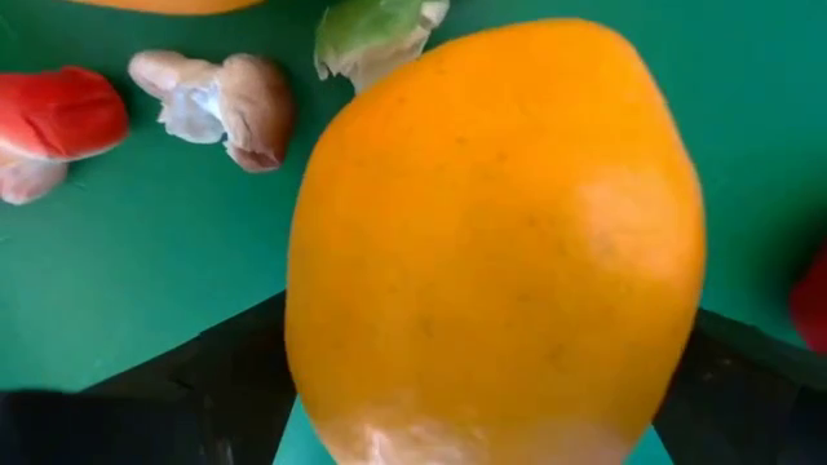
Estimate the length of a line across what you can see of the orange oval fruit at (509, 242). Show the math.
Actual span ~ 6.8 cm
Edge pixels: (291, 242), (704, 242)
Apparent span = 704 - 291 = 413 px
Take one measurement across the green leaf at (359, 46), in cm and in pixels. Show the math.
Actual span ~ 2.5 cm
Edge pixels: (314, 46), (424, 46)
Apparent span = 424 - 314 = 110 px
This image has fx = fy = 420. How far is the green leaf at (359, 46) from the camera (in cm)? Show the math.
Depth = focal length * actual span / apparent span = 420 * 2.5 / 110 = 9.5 cm
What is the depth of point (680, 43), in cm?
10.8
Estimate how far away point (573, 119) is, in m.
0.061
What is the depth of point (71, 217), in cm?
11.1
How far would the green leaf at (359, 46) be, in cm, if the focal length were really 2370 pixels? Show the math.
Depth = focal length * actual span / apparent span = 2370 * 2.5 / 110 = 53.9 cm
